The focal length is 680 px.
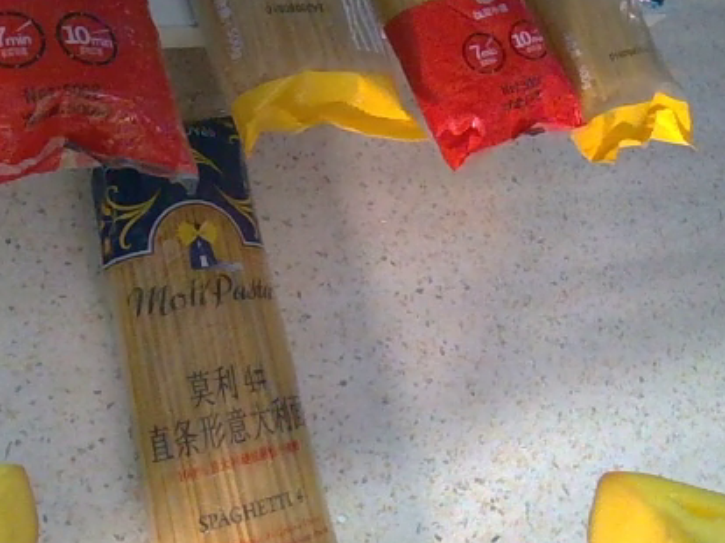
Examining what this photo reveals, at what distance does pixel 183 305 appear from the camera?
27.5cm

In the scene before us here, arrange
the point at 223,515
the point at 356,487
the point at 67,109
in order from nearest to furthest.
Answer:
the point at 67,109
the point at 223,515
the point at 356,487

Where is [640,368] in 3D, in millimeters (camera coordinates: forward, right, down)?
(435, 169, 59)

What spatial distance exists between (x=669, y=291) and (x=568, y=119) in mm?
183

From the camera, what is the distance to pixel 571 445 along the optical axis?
0.391m

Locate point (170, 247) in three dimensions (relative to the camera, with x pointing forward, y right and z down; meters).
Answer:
(0.279, -0.080, -0.010)

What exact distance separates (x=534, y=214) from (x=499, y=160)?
0.040 metres

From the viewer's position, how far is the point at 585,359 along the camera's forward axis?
41.6 centimetres

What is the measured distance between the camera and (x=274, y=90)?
257mm

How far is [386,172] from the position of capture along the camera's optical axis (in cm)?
38.8

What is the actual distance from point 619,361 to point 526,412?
3.27 inches

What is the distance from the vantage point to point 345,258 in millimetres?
358

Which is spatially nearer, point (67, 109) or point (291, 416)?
point (67, 109)

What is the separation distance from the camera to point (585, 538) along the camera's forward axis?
14.79 inches

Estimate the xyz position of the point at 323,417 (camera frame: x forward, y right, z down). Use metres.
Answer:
(0.325, -0.019, 0.069)

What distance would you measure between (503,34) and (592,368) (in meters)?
0.205

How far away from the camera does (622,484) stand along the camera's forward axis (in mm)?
88

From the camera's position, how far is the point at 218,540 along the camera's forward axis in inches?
10.17

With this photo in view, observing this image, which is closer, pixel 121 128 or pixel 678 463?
pixel 121 128

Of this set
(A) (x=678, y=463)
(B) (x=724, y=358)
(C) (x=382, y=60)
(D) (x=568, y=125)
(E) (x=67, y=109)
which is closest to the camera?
(E) (x=67, y=109)

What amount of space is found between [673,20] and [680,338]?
280 mm
